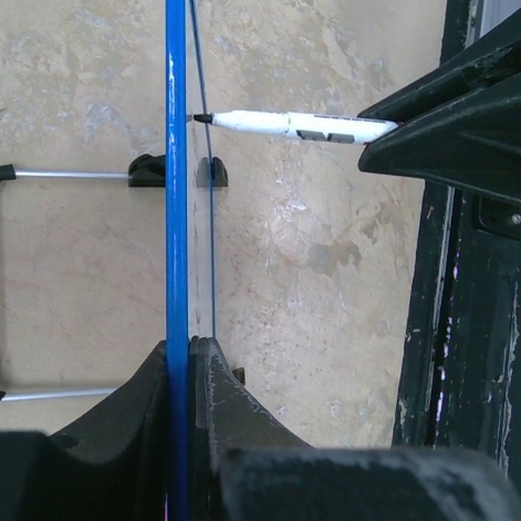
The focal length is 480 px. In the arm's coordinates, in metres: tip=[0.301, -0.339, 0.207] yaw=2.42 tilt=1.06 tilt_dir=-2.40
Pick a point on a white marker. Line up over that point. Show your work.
White marker: pixel (300, 126)
Going straight down, the gripper lands at: (145, 358)
Gap right in the image ≈ 0.041 m
Gap up in the image ≈ 0.082 m
Image right, in the arm's axes = (cos(yaw), sin(yaw)) = (cos(2.42), sin(2.42)) = (-0.751, 0.661)
Image up, in the arm's axes = (-sin(yaw), cos(yaw)) = (-0.661, -0.751)
Move = gap right * image right + gap up * image up = 0.041 * (-0.751, 0.661) + 0.082 * (-0.661, -0.751) = (-0.085, -0.034) m
New position = tip + move = (0.301, -0.339) + (-0.085, -0.034) = (0.216, -0.373) m
Length of the move = sqrt((-0.085)^2 + (-0.034)^2) = 0.092 m
Lined up already (within 0.02 m)? 0.092 >= 0.02, so no
